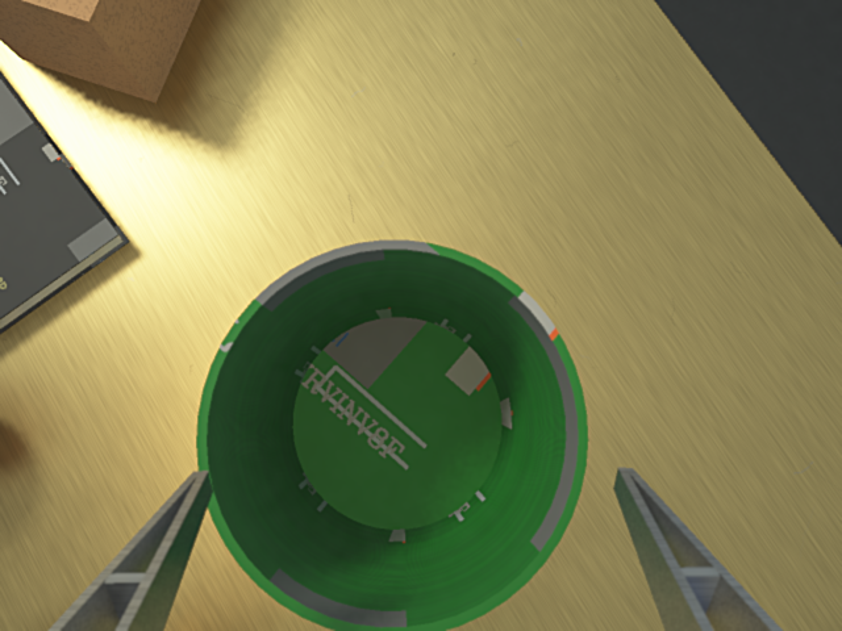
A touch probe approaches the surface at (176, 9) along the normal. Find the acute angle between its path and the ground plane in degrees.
0 degrees
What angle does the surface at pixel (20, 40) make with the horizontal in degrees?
90 degrees
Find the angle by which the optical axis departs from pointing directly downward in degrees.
9 degrees
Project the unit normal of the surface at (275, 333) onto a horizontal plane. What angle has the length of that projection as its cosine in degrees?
4 degrees
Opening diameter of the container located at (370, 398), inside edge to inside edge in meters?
0.097m
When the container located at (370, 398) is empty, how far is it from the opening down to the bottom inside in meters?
0.080m
